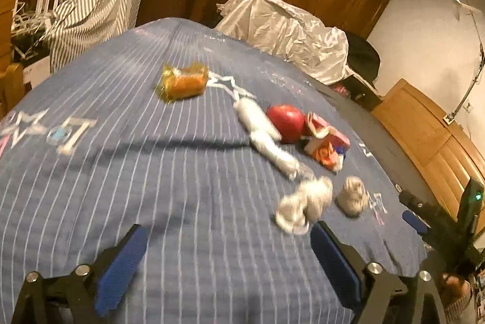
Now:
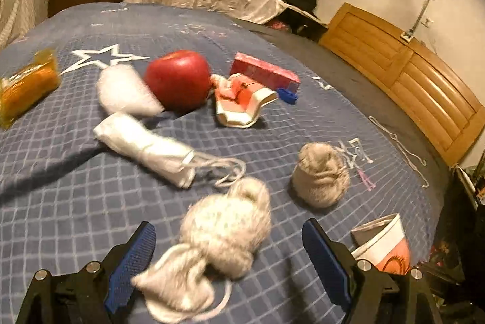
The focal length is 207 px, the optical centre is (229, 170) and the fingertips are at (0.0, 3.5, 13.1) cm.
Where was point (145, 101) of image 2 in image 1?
[272, 130]
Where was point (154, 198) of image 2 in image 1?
[278, 180]
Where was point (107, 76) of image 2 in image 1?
[246, 105]
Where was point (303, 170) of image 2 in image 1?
[344, 189]
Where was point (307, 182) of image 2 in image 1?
[346, 196]
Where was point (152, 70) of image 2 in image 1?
[274, 112]
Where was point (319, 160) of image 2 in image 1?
[353, 185]
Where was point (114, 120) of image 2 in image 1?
[261, 135]
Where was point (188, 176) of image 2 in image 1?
[294, 174]
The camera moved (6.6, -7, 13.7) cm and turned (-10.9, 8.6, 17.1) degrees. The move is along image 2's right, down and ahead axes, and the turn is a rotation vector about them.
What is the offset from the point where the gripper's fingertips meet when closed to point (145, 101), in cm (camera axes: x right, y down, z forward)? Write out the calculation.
Same point in image 1: (272, 130)
Lens distortion: too large to triangulate
Estimated depth ≈ 17.0 cm
Right of the camera ≈ -7.7 cm
Down from the camera ≈ -6.3 cm
Offset = (right, down, depth) − fingertips = (-7.7, -6.3, 17.0) − (0.0, 3.5, 13.1) = (-7.7, -9.8, 3.9) cm
Between the fingers? no
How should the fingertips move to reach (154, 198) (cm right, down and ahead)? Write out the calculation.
Same point in image 1: (278, 180)
Lens distortion: too large to triangulate
Estimated depth ≈ 12.9 cm
Right of the camera ≈ -5.0 cm
Down from the camera ≈ 1.8 cm
Offset = (right, down, depth) − fingertips = (-5.0, 1.8, 12.9) − (0.0, 3.5, 13.1) = (-5.0, -1.7, -0.2) cm
Between the fingers? maybe
